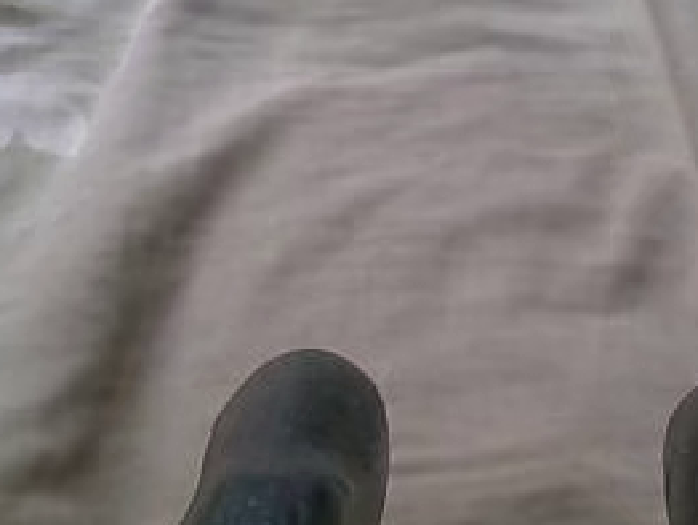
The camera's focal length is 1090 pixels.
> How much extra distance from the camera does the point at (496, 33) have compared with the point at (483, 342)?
63 millimetres
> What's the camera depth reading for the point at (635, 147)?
287 millimetres
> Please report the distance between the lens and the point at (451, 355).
250 millimetres
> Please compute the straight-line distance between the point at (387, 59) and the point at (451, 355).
100 millimetres
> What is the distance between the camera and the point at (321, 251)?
270 millimetres
